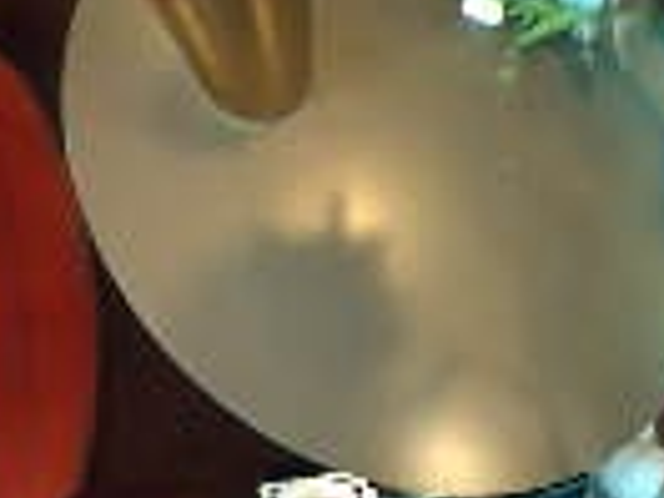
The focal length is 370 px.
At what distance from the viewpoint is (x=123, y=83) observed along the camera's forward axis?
0.354 metres

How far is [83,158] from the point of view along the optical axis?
1.124ft

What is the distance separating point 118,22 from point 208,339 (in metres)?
0.372

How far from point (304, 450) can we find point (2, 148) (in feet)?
3.203

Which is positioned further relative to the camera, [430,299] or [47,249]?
[47,249]

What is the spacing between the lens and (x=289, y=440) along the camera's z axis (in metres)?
0.339

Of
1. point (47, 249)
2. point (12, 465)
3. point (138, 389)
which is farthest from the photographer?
point (138, 389)

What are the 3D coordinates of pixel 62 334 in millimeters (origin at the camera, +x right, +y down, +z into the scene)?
(-700, 207, 802)

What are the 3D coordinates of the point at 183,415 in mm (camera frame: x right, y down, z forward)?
(-421, 492, 982)

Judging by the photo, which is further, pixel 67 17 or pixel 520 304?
pixel 67 17

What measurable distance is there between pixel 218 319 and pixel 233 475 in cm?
90.1

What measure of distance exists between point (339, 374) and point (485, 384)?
0.147m

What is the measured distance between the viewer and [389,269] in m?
0.364

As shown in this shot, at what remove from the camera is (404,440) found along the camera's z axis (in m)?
0.351

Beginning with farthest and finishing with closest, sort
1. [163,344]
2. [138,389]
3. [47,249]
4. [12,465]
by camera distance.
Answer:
[138,389]
[47,249]
[12,465]
[163,344]

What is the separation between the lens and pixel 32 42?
3.516 feet

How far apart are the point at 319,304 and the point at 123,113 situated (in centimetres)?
28.1

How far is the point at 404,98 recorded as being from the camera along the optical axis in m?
0.379

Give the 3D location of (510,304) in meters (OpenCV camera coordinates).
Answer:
(0.177, 0.046, 0.372)

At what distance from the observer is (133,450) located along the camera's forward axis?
3.128 ft

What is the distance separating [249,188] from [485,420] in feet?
1.060

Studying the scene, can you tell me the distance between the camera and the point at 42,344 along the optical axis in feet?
2.307

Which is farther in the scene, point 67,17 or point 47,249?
point 67,17
